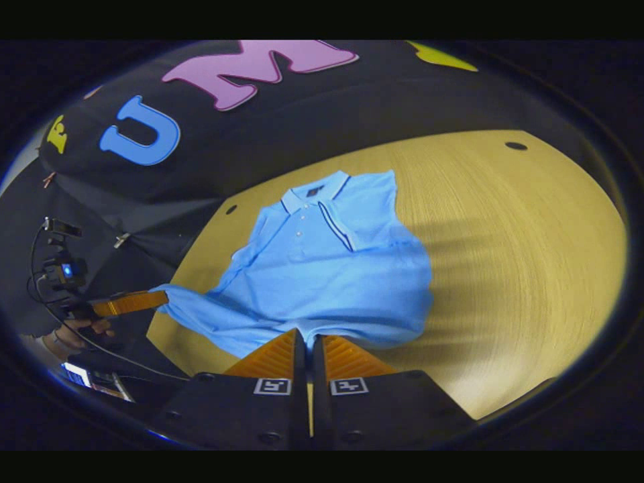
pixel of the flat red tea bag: no flat red tea bag in this image
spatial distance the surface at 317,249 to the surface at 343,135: 383 millimetres
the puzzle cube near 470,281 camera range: not in the image
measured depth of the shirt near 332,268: 283 millimetres
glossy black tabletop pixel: can't see any glossy black tabletop
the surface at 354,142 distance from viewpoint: 501 millimetres
